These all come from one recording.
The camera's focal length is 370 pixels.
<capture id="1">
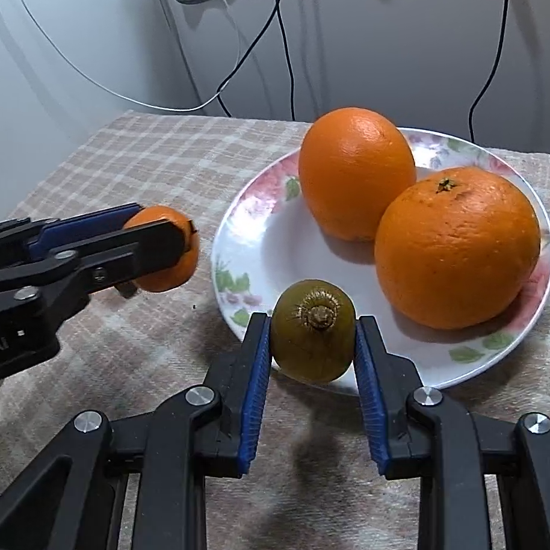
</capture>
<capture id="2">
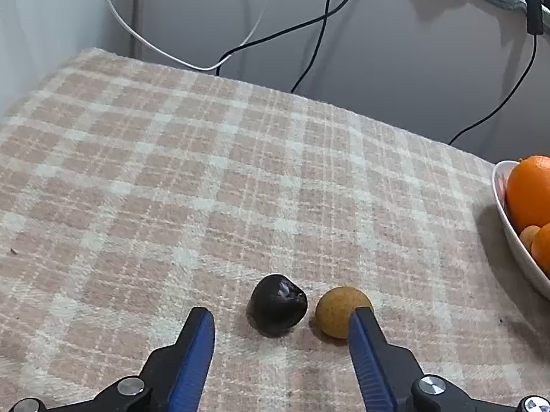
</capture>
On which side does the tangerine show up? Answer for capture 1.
left
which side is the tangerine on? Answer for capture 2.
right
